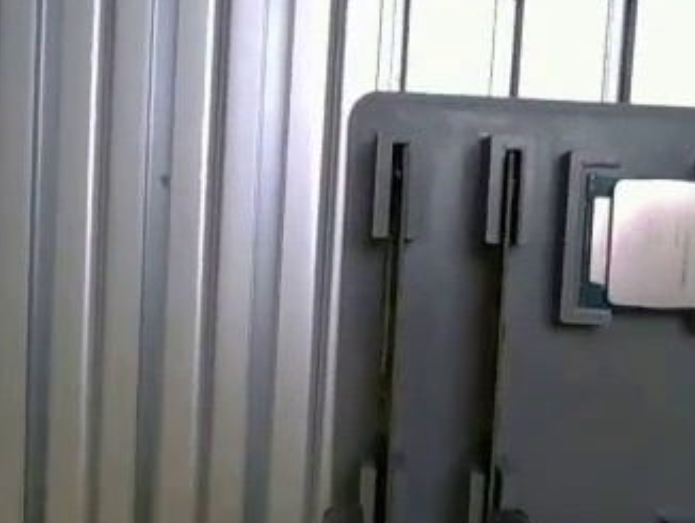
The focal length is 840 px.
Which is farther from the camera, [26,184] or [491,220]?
[26,184]

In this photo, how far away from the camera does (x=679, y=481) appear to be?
29.4cm

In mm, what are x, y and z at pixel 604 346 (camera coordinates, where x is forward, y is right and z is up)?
(292, 90, -30)

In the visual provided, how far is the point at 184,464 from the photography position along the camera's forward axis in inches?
11.85

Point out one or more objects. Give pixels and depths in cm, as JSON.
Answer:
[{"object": "square silver chip", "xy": [668, 242], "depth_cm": 27.8}, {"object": "gray tray", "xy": [615, 451], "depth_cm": 29.3}, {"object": "ram", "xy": [382, 366], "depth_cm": 29.4}]

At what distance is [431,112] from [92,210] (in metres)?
0.125

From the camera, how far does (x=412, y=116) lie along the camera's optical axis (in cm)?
29.1

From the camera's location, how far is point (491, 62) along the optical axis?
298 mm

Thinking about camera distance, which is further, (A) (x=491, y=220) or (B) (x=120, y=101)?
(B) (x=120, y=101)

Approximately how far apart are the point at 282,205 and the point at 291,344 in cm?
4.9

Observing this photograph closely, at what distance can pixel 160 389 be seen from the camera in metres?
0.301

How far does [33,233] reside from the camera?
0.990ft

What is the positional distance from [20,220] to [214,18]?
100 mm

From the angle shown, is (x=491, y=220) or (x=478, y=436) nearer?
(x=491, y=220)

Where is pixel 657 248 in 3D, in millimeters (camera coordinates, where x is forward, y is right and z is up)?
(278, 103, 4)

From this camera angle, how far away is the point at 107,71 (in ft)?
0.986

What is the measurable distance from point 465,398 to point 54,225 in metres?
0.159

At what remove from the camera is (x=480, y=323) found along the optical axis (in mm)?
292
